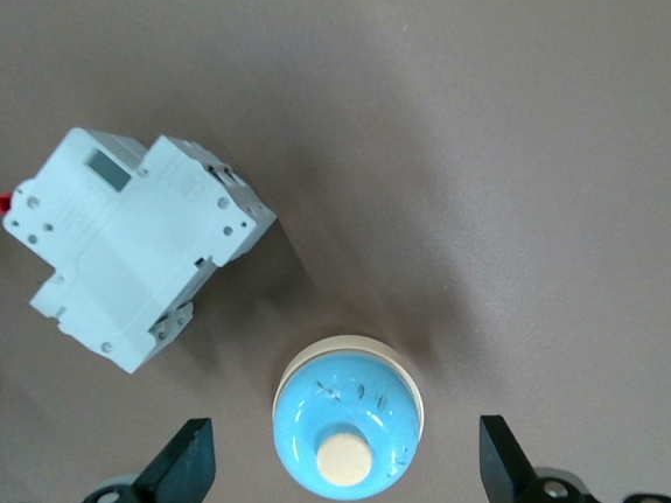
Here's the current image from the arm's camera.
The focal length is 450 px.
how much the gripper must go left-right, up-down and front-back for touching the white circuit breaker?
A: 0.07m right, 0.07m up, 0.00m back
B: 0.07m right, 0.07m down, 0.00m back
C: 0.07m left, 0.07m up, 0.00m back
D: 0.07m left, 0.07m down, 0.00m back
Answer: C
